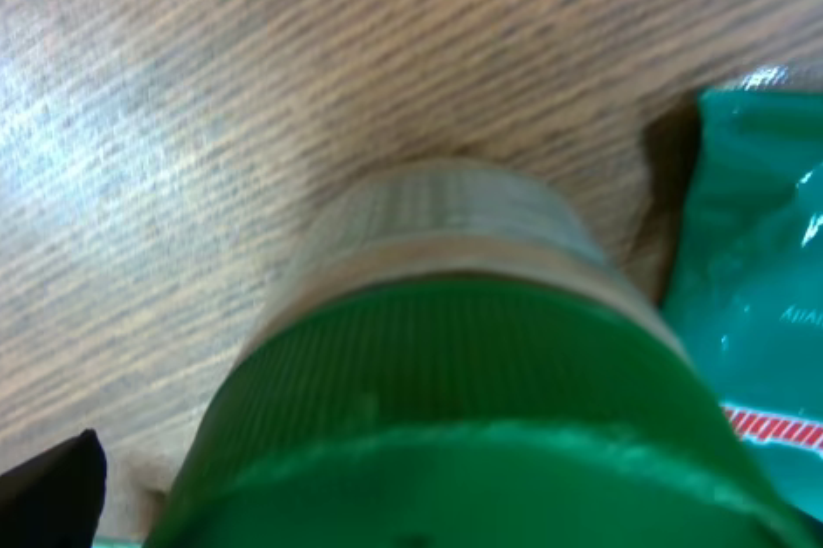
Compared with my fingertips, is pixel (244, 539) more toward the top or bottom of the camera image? bottom
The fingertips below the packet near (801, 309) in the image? yes
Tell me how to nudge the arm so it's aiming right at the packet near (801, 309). right: 3.1 inches, then up: 0.8 inches
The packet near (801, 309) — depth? roughly 4.1 inches
